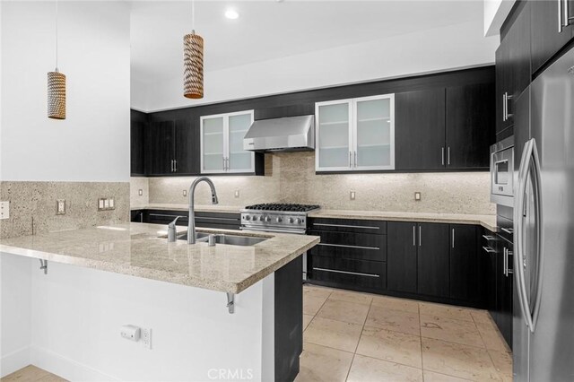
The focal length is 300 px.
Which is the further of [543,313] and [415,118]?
[415,118]

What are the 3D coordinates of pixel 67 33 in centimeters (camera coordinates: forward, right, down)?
(231, -169, -121)

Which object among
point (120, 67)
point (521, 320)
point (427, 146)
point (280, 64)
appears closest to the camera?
point (521, 320)

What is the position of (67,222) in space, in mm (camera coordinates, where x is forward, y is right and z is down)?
(2314, -1697, 246)

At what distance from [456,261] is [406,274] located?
0.51 meters

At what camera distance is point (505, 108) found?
86.6 inches

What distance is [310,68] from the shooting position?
3844 millimetres

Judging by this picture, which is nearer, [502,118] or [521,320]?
[521,320]

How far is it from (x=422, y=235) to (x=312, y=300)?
1.38m

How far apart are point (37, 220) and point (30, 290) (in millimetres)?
520

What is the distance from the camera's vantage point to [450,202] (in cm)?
355

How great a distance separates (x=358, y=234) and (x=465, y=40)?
2338mm

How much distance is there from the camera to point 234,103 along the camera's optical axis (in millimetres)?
4406

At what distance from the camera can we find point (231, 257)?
139 cm

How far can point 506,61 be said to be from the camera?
2.21 metres

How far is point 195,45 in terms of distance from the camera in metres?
1.58

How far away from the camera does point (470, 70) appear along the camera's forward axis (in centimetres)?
316

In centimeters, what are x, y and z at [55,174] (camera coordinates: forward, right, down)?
(225, -175, -13)

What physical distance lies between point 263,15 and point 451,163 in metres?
2.51

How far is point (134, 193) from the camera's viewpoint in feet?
17.2

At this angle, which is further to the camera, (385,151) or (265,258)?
(385,151)

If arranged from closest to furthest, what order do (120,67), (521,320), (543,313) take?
(543,313) < (521,320) < (120,67)

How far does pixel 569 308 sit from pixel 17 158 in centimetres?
303
